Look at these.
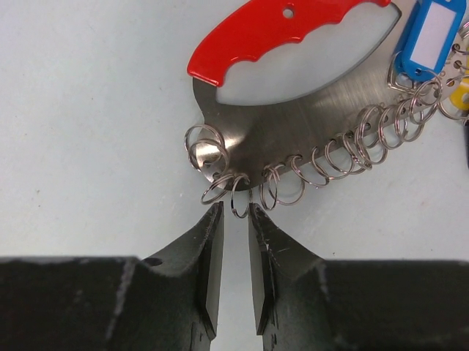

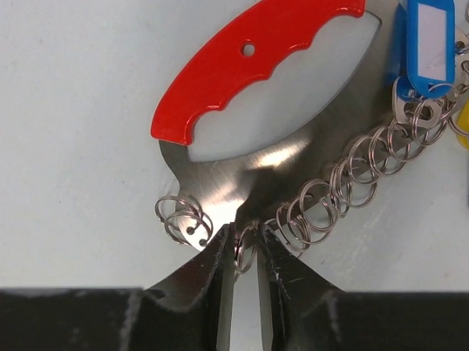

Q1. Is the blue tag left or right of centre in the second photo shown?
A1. right

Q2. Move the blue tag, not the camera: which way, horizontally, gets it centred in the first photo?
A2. left

